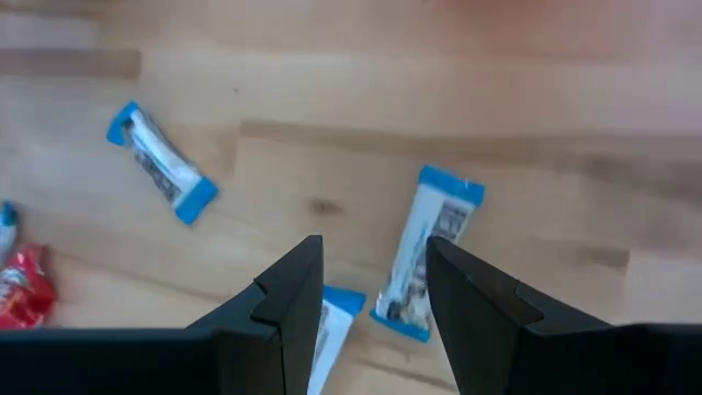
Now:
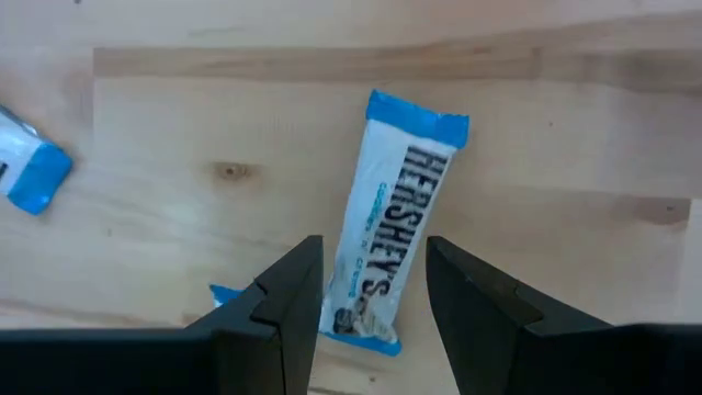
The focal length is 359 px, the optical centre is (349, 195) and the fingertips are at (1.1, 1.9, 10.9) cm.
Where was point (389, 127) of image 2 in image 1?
[433, 188]
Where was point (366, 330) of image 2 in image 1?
[409, 319]
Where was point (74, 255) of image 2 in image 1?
[207, 253]
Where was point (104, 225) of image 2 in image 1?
[232, 235]
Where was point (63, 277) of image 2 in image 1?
[198, 268]
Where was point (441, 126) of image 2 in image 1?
[466, 190]
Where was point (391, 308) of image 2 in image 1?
[425, 306]
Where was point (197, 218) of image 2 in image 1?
[296, 236]
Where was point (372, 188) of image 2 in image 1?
[419, 225]
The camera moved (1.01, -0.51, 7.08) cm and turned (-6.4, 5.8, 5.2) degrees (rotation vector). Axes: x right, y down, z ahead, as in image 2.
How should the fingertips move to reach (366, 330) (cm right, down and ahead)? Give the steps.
In image 1: (409, 319)
Lens distortion: small
Corrected for the turn = (409, 319) rotated by (6.4, -5.8, -5.2) degrees = (380, 270)
Parallax in y = 270 - 330 = -60 px
Pixels from centre = 270 - 195 = 75 px
Depth = (focal length * move down - pixels from centre * move ahead) / parallax = (359 * (-0.51) - 75 * 7.08) / (-60) = (-183.09 - 531) / (-60) = -714.09 / (-60) = 11.9 cm
Right of the camera = (x - centre x) * depth / focal length = (366 - 349) * 11.9 / 359 = 0.6 cm
Down from the camera = (y - centre y) * depth / focal length = (330 - 195) * 11.9 / 359 = 4.5 cm
From the fingertips = (right, down, depth) - fingertips = (0.6, 4.5, 11.9) - (1.1, 1.9, 10.9) = (-0.5, 2.6, 1.0) cm
Would closing now pinch that exact spot? no
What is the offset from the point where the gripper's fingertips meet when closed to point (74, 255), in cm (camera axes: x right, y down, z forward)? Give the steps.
In image 1: (207, 253)
Lens distortion: small
Corrected for the turn = (207, 253) rotated by (6.4, -5.8, -5.2) degrees = (170, 229)
Parallax in x = 170 - 74 = 96 px
Pixels from centre = 170 - 349 = -179 px
Depth = (focal length * move right - pixels from centre * move ahead) / parallax = (359 * 1.01 - (-179) * 7.08) / 96 = (362.59 - (-1267.32)) / 96 = 1629.91 / 96 = 17.0 cm
Right of the camera: about -13.2 cm
Down from the camera: about 2.9 cm
From the fingertips = (right, down, depth) - fingertips = (-13.2, 2.9, 17.0) - (1.1, 1.9, 10.9) = (-14.3, 1.0, 6.1) cm
Would closing now pinch that exact spot? no
